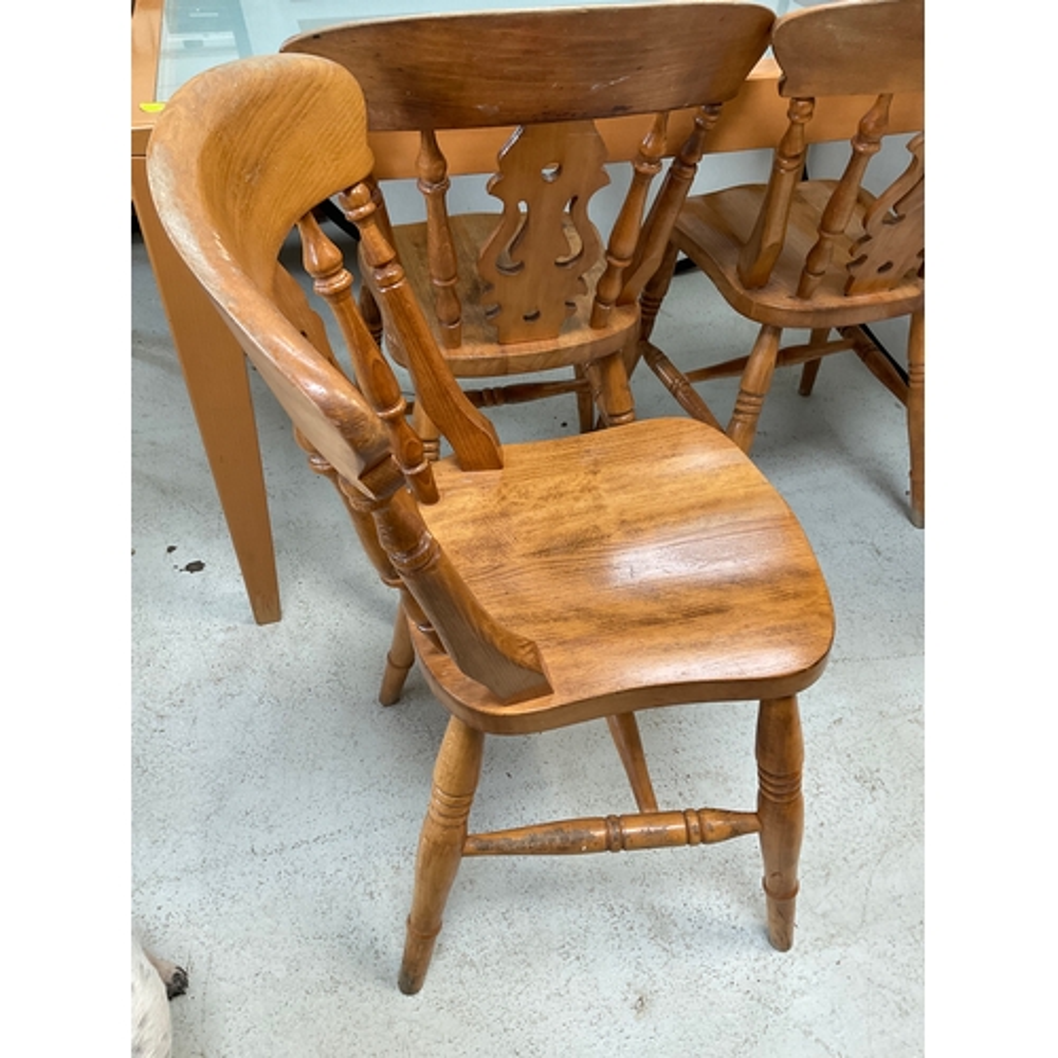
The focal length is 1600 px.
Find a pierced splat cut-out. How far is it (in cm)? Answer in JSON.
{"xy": [542, 229], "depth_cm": 171.9}
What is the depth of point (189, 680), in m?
2.118
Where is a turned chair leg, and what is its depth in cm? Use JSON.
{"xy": [441, 847], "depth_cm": 162.1}
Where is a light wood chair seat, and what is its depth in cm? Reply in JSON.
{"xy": [633, 576], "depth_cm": 159.6}
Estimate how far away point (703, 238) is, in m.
2.162
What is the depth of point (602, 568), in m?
1.609
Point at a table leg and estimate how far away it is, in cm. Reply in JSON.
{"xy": [216, 403], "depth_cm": 196.0}
